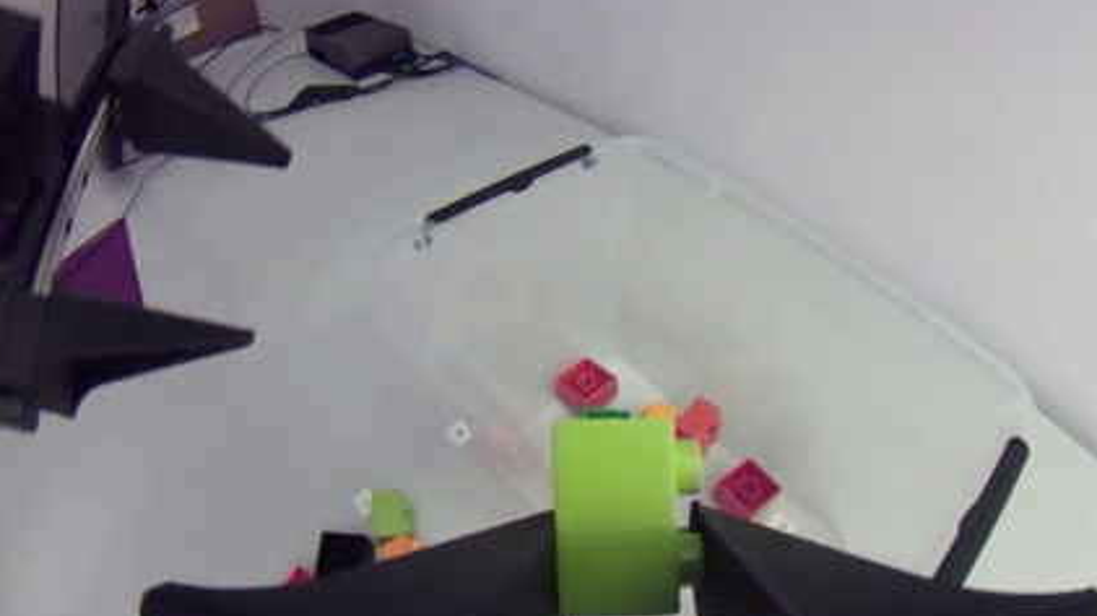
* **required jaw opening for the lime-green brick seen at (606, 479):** 0.020 m
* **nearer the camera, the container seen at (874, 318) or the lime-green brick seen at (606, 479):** the lime-green brick
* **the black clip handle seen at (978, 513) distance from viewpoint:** 0.192 m
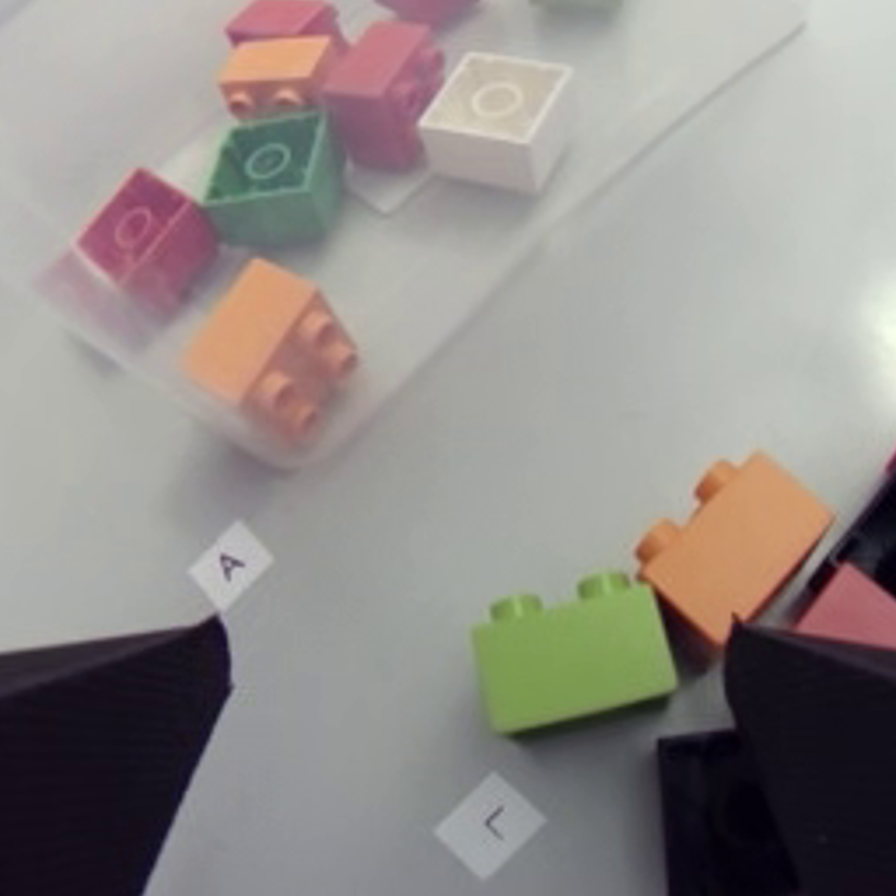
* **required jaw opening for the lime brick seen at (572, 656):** 0.020 m
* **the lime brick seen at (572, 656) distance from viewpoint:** 0.126 m
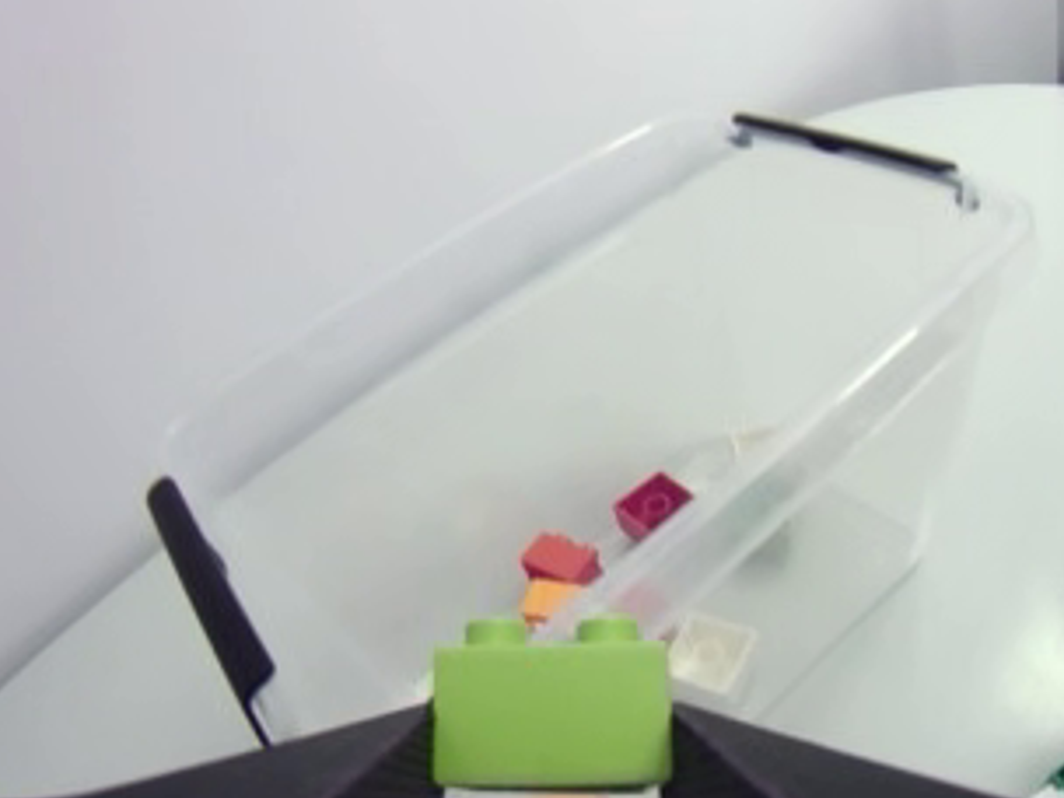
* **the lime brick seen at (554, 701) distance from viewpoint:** 0.101 m
